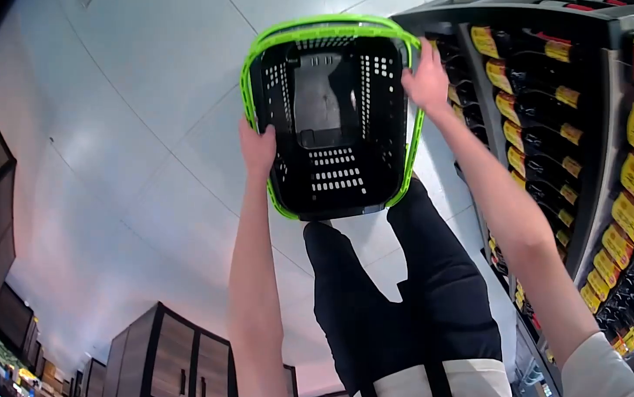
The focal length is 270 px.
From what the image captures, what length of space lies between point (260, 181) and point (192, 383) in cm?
197.6

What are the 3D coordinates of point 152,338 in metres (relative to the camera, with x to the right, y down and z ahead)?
(-1.223, 0.940, 1.442)

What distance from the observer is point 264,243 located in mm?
374

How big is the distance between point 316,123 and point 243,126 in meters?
0.541

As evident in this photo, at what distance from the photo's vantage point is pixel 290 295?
7.336 feet

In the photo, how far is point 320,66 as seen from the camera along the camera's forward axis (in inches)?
35.78

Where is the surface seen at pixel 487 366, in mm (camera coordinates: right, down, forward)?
(295, 304, 336)

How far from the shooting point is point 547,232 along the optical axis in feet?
0.710

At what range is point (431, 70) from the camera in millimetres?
378

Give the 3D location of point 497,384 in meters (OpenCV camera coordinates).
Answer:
(0.301, 0.328, 0.299)

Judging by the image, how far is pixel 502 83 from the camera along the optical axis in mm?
441

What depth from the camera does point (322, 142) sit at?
1.023m

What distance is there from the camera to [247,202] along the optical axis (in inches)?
15.53

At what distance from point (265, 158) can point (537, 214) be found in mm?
411

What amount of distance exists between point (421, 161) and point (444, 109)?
0.919 metres

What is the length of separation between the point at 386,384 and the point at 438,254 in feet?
0.942

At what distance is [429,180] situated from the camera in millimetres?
1253

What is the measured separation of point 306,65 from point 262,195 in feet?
2.260

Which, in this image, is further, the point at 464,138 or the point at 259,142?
the point at 259,142
